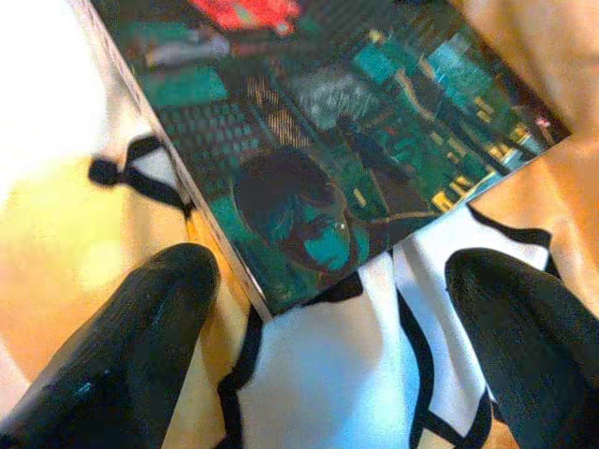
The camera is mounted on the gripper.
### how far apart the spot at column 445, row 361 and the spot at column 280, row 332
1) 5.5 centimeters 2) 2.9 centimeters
1)

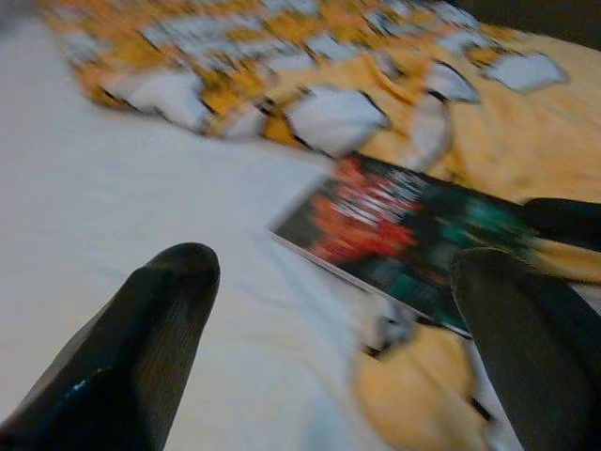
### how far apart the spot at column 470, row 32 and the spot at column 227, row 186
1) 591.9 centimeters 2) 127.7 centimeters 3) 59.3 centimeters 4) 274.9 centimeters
3)

